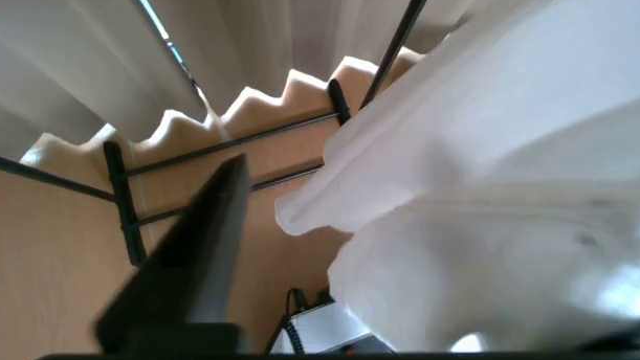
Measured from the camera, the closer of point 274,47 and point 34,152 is point 274,47.
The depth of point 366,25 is 1.02 m.
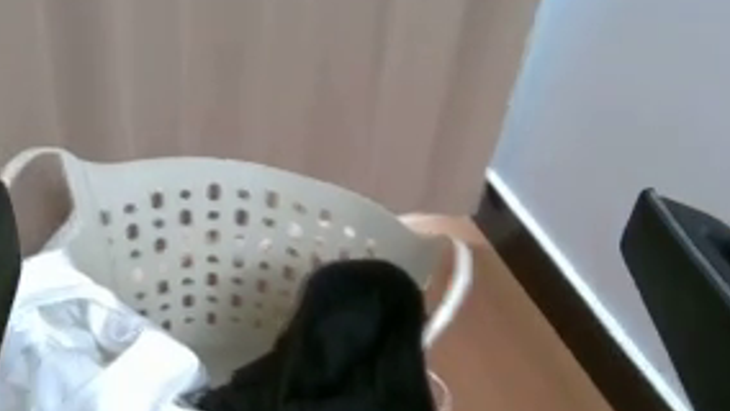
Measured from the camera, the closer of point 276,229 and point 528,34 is point 276,229.
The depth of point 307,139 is 1.25 m.
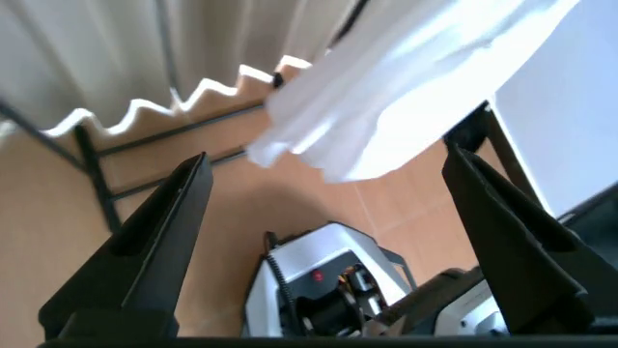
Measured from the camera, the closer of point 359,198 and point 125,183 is point 125,183.
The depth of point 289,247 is 0.95 m.
